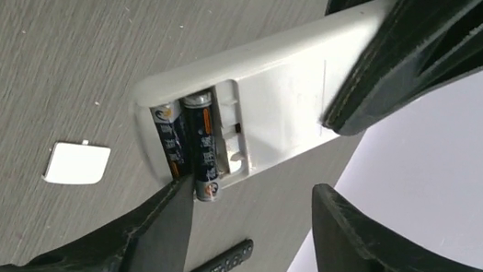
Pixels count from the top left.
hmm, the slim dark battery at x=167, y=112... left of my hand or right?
Left
